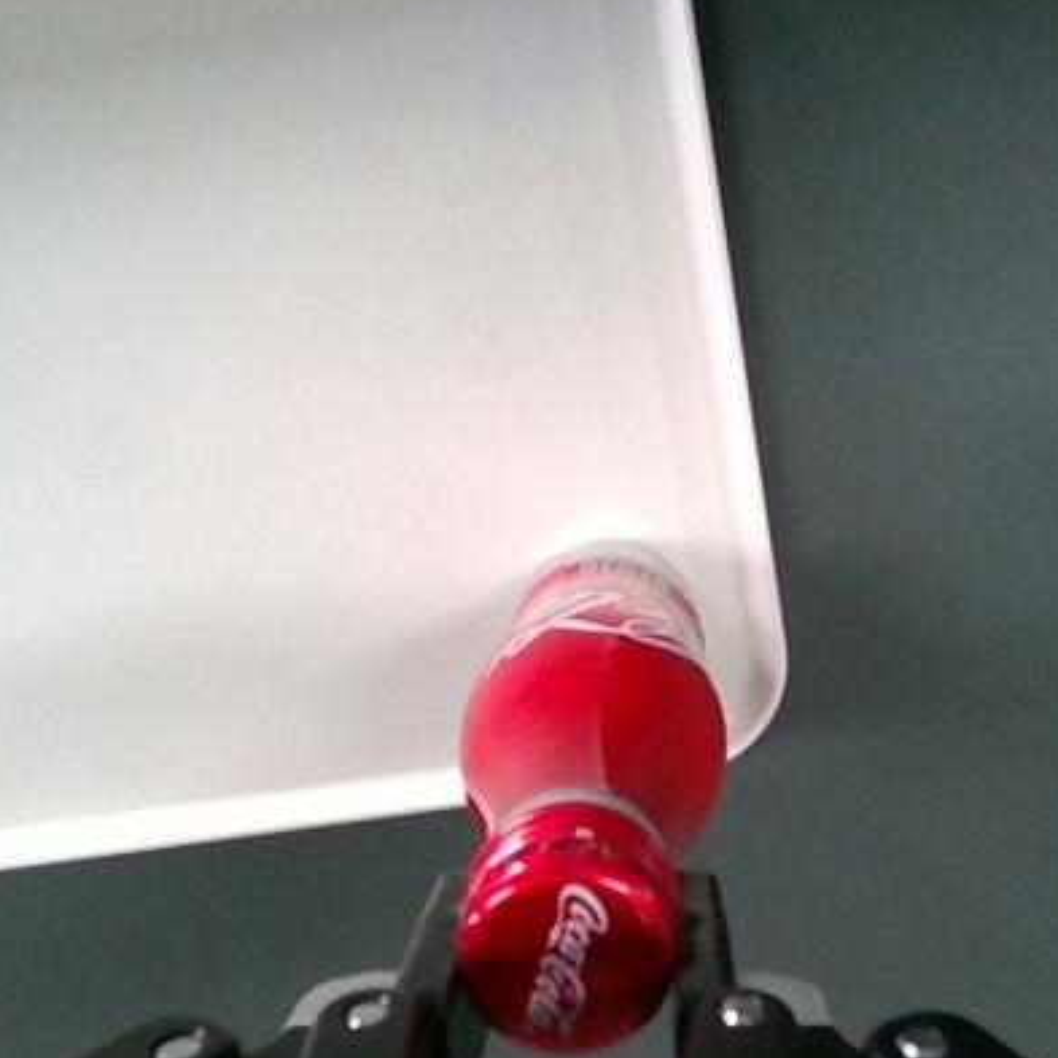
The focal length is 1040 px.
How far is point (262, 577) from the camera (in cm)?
31.0
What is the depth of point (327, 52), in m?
0.28
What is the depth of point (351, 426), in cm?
30.1
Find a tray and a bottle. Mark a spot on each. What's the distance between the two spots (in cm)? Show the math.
Tray: at (238, 292), depth: about 29.6 cm
Bottle: at (593, 760), depth: about 16.0 cm
Difference in the image plane: about 15.3 cm
Depth difference = 29.6 - 16.0 = 13.6 cm
Distance = sqrt(difference in the image plane^2 + depth difference^2) = sqrt(15.3^2 + 13.6^2) = 20.5 cm
